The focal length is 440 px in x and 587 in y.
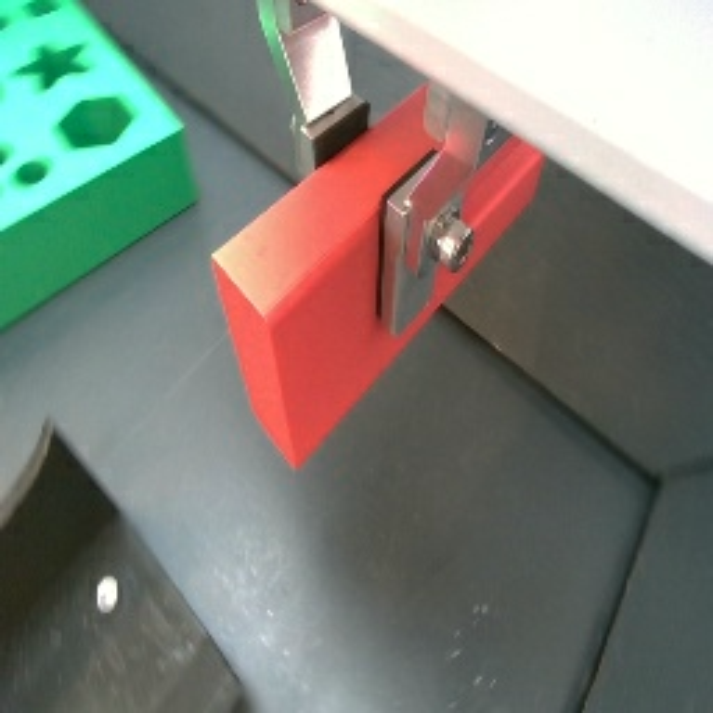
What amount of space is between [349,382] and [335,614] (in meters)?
0.111

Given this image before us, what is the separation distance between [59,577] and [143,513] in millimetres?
42

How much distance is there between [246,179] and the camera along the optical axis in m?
0.360

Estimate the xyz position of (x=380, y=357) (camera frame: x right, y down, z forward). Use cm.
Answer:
(1.2, 0.0, 16.0)

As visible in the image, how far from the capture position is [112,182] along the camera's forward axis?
29.0cm

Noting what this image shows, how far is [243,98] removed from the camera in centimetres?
37.0

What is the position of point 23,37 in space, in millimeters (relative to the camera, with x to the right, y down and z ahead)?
(-265, -195, 352)

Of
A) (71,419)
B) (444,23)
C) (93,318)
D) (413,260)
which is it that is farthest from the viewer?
(93,318)

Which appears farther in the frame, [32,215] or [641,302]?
[32,215]

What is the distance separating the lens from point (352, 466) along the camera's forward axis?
252mm

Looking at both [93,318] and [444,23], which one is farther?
[93,318]

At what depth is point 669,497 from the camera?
235 mm

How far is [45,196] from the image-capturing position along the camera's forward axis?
0.885 ft

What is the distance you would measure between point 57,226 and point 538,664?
1.109 feet

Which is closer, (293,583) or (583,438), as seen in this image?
(293,583)

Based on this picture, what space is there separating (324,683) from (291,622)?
1.04 inches

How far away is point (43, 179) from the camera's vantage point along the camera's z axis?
29.3cm

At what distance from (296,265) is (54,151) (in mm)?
267

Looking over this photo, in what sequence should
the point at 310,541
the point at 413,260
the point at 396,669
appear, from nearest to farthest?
the point at 413,260
the point at 396,669
the point at 310,541

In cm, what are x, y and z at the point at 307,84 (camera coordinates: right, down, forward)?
(-1.2, -5.9, 12.6)

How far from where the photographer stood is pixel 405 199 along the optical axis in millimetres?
115

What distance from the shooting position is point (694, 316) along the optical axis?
0.757 ft

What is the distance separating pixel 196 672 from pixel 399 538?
109 mm
